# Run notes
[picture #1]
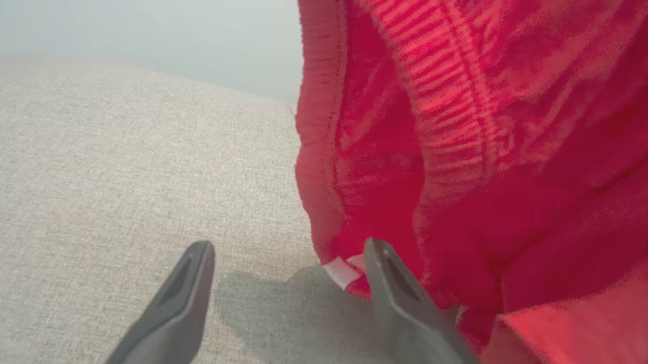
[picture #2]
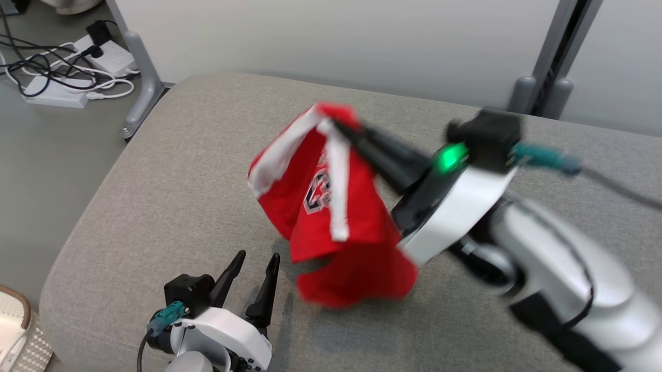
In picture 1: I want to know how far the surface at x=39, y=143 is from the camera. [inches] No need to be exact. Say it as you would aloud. ten inches
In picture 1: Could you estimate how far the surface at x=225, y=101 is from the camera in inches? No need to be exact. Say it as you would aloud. fifteen inches
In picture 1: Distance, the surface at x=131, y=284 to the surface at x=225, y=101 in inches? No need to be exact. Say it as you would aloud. ten inches
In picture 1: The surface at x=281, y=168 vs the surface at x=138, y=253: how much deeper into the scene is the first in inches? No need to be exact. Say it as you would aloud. four inches
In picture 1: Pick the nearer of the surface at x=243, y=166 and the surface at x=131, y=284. the surface at x=131, y=284
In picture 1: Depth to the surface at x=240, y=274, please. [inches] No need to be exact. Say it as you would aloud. eight inches
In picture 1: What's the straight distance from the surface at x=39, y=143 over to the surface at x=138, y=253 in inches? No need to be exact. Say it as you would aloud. five inches
